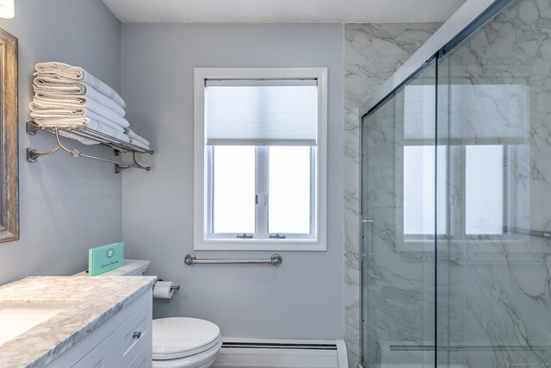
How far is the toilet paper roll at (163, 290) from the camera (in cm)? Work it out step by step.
Edges: (153, 289), (174, 289)
Actual size ≈ 12.6 cm
Size in pixels = 174 − 153 = 21 px
Focal length ≈ 340 px
Distance from the camera = focal length × actual size ÷ size in pixels = 340 × 12.6 ÷ 21 = 204.0 cm
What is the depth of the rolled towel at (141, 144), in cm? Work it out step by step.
Edges: (130, 140), (149, 149)
Actual size ≈ 11.9 cm
Size in pixels = √((149 − 130)² + (149 − 140)²) = 21 px
Distance from the camera = focal length × actual size ÷ size in pixels = 340 × 11.9 ÷ 21 = 192.7 cm
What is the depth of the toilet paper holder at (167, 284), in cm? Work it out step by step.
Edges: (155, 282), (179, 287)
Actual size ≈ 15.3 cm
Size in pixels = √((179 − 155)² + (287 − 282)²) = 25 px
Distance from the camera = focal length × actual size ÷ size in pixels = 340 × 15.3 ÷ 25 = 208.1 cm
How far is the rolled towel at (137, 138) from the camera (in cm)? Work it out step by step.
Edges: (126, 130), (149, 146)
Actual size ≈ 15.2 cm
Size in pixels = √((149 − 126)² + (146 − 130)²) = 28 px
Distance from the camera = focal length × actual size ÷ size in pixels = 340 × 15.2 ÷ 28 = 184.6 cm
